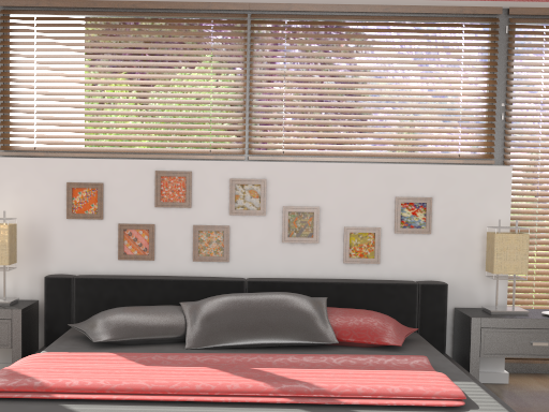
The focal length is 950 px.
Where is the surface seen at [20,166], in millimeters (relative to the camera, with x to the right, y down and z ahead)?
(-1388, -214, 5180)

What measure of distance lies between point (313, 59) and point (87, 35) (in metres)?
1.31

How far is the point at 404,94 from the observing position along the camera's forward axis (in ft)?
18.0

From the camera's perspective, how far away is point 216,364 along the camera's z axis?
3.84 m

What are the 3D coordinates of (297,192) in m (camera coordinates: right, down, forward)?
(0.12, -0.07, 5.23)

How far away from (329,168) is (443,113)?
31.2 inches

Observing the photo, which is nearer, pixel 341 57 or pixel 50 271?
pixel 50 271

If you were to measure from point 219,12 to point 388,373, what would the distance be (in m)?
2.69

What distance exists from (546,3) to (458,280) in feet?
5.27

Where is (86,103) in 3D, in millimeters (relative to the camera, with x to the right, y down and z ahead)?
(-1092, -592, 5522)

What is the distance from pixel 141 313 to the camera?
454 cm

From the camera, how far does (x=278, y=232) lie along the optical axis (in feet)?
17.2

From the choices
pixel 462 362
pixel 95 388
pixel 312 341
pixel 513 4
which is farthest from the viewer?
pixel 513 4

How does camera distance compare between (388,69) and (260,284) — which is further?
(388,69)

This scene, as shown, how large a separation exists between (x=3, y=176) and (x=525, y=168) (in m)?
2.95

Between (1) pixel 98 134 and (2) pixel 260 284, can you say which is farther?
(1) pixel 98 134

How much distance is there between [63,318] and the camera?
5017 millimetres

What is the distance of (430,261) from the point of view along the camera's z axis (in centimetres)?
525

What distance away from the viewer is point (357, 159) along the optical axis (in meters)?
5.49

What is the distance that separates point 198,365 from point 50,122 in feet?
7.31

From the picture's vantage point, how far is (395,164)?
524cm

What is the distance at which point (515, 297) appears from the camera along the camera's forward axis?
5.54 metres

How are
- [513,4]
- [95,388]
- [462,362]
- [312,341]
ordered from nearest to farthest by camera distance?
1. [95,388]
2. [312,341]
3. [462,362]
4. [513,4]
